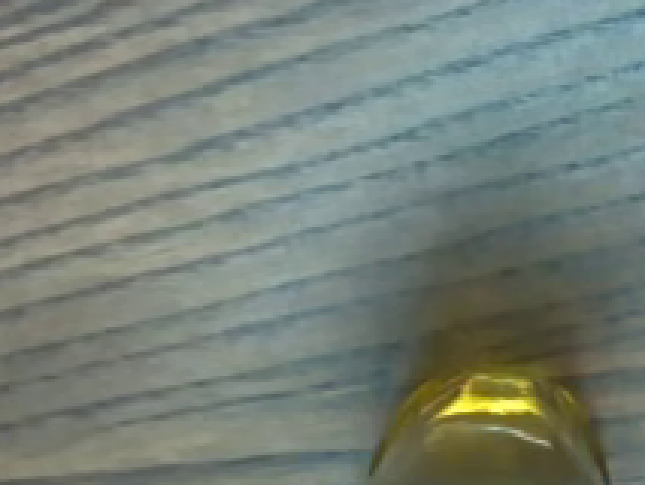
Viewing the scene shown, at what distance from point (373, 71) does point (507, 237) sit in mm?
42

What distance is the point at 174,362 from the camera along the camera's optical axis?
0.20 m

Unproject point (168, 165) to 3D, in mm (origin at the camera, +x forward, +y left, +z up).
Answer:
(205, 29, 15)

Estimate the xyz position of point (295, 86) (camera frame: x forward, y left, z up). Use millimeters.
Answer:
(200, 4, 30)

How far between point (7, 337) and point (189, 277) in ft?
0.13

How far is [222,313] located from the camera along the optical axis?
0.666ft

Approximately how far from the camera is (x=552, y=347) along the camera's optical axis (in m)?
0.19

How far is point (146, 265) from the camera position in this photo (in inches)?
8.12

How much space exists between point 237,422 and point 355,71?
0.07m

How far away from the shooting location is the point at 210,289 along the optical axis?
0.20 meters

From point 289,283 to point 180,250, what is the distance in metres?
0.02

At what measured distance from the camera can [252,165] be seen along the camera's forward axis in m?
0.20

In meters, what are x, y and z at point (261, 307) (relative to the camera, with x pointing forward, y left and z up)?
(0.201, 0.011, -0.013)

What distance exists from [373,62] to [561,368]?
70 mm

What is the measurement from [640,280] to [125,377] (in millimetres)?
106

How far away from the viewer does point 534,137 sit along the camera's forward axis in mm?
190

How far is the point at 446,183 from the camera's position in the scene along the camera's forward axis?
0.19 metres

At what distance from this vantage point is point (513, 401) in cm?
18.6
